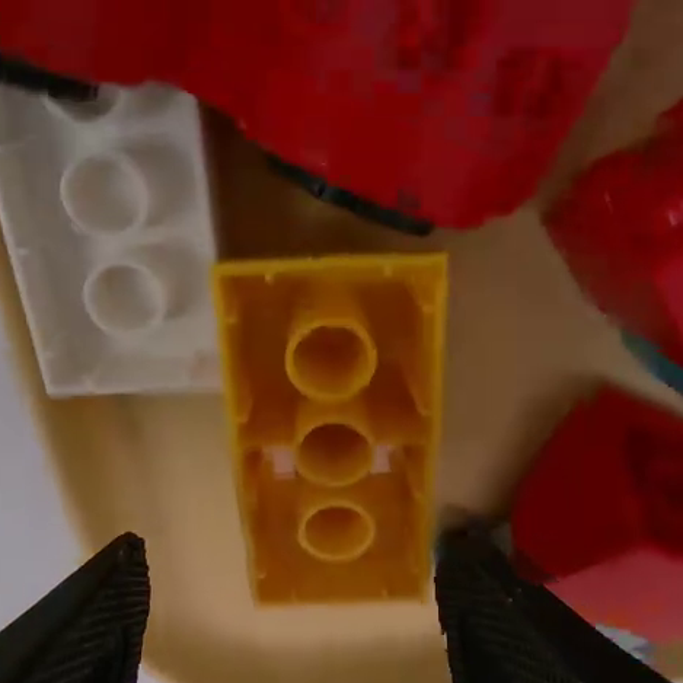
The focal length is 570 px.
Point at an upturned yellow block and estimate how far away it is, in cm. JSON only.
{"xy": [332, 409], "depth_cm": 8.9}
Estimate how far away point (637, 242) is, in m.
0.073
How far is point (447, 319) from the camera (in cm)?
10.5
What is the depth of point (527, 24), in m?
0.066
